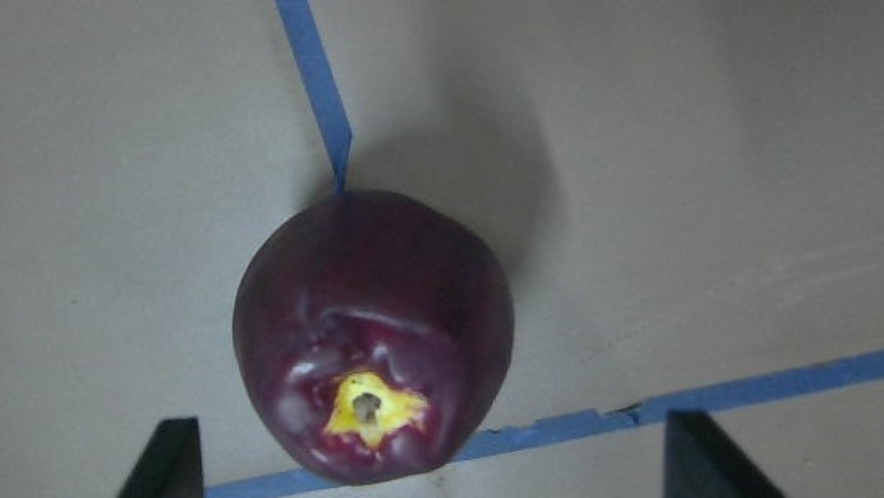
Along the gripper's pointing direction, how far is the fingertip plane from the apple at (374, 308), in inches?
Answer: 1.3
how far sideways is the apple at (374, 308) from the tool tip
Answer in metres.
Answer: 0.011 to the left
